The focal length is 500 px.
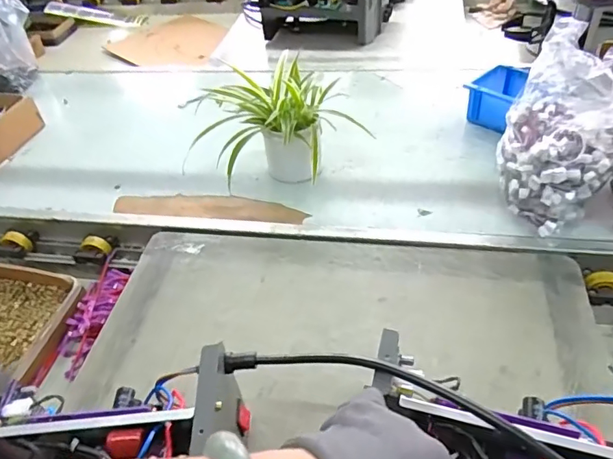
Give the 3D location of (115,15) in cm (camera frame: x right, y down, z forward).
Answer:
(-66.4, -74.3, 173.2)

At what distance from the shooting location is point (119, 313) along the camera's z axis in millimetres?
658

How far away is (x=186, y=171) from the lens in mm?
816

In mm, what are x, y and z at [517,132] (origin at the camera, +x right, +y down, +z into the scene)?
(282, -130, 678)

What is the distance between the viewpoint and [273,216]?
77.0 centimetres

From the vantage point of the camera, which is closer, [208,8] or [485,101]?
[485,101]

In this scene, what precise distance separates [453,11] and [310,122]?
761 mm

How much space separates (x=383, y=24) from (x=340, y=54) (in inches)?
6.24

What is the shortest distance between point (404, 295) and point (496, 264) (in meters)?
0.129

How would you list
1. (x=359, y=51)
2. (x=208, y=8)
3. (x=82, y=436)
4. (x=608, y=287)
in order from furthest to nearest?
(x=208, y=8)
(x=359, y=51)
(x=608, y=287)
(x=82, y=436)

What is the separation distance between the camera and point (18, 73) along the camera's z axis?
116.1 cm

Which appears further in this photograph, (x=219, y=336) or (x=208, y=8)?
(x=208, y=8)

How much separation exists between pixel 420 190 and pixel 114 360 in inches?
19.33

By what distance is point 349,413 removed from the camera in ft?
1.071

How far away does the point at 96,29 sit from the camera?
166.8 centimetres

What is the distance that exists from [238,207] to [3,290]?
38.5 cm

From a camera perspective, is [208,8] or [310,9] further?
[208,8]

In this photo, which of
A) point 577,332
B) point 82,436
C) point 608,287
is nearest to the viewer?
point 82,436

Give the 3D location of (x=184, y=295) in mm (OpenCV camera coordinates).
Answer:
(-164, 89, 668)

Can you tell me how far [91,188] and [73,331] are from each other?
265 mm

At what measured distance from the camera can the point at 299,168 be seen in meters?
0.780

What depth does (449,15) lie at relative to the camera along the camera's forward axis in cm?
128.7

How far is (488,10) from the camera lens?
142.7 cm
